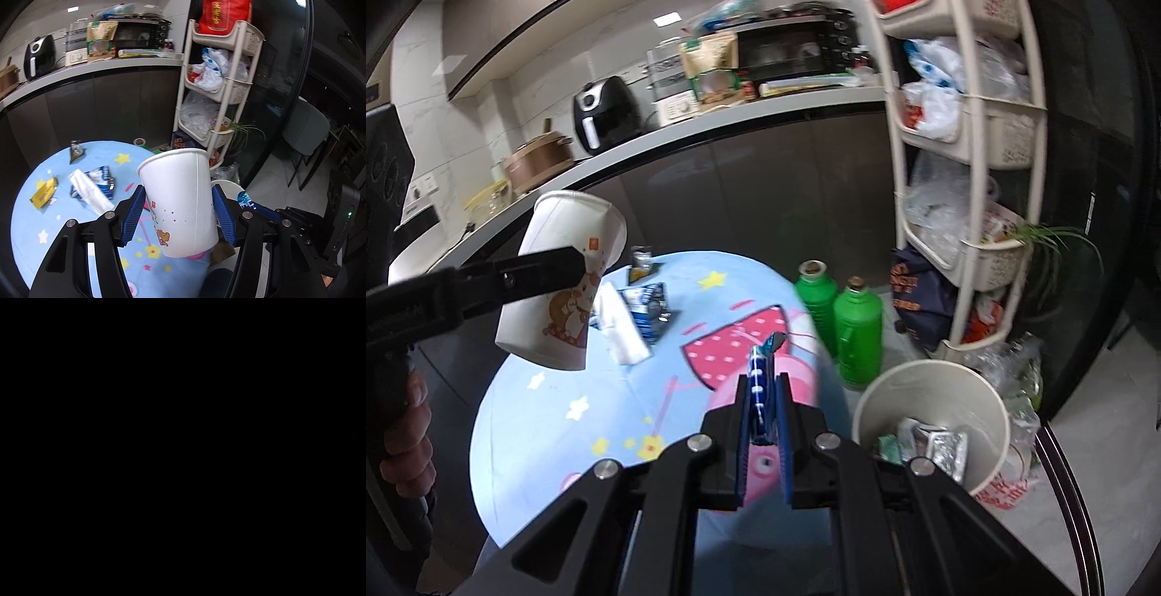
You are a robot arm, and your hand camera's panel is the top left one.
Q1. the white paper cup located at (180, 202), width
Answer in centimeters. Use a full sentence.
A1. Side to side, the width of the white paper cup located at (180, 202) is about 5.1 centimetres.

